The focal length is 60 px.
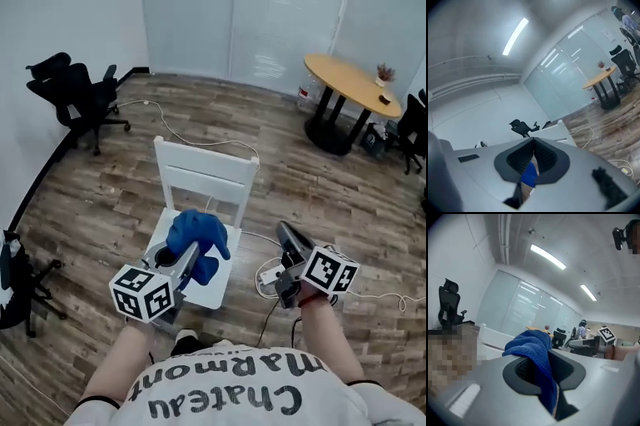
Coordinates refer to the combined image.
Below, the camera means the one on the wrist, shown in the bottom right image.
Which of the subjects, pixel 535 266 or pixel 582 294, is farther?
pixel 582 294

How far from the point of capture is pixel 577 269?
1838mm

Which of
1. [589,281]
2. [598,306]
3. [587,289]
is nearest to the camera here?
[587,289]

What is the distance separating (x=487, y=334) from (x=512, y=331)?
222.9 cm

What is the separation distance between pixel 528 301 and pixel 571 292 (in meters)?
2.541

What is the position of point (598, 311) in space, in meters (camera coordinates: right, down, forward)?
(3.758, -0.491, 2.496)

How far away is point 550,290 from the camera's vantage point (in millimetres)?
2752

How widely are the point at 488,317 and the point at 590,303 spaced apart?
559.5 cm

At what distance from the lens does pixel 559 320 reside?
121.38 inches

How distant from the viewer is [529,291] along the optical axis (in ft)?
8.322

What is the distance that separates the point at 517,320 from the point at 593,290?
14.016ft

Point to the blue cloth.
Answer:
[534, 349]

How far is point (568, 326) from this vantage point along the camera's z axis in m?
3.287

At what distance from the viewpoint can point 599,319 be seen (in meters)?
2.391

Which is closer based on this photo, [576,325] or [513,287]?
[513,287]

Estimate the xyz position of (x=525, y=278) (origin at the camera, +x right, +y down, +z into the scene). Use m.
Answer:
(-0.421, -1.762, 2.399)

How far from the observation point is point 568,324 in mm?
3273

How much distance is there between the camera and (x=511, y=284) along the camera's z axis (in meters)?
2.313
